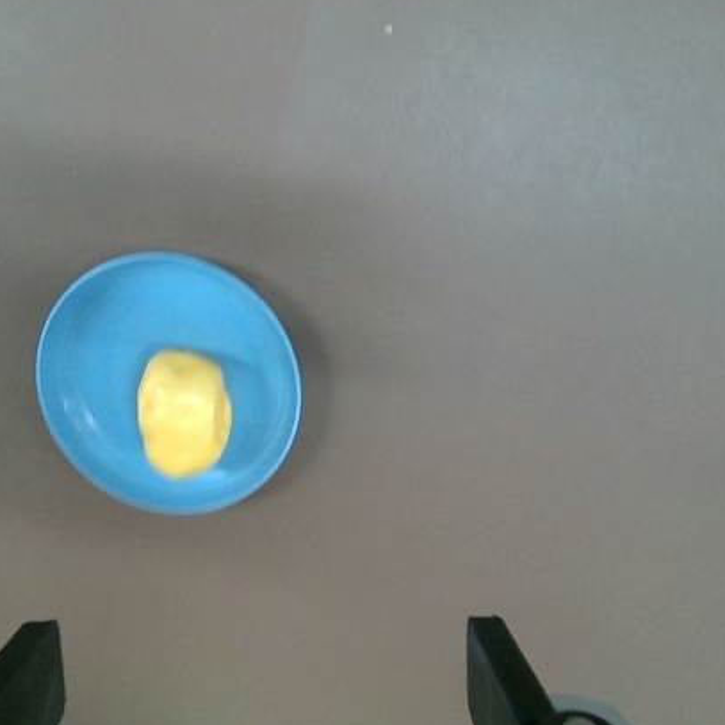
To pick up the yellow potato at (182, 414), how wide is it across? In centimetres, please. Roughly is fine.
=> About 6 centimetres.
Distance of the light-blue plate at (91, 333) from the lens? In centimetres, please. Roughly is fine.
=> About 51 centimetres.
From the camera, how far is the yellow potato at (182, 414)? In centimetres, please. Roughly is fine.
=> About 47 centimetres.
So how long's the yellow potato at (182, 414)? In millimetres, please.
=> About 90 millimetres.
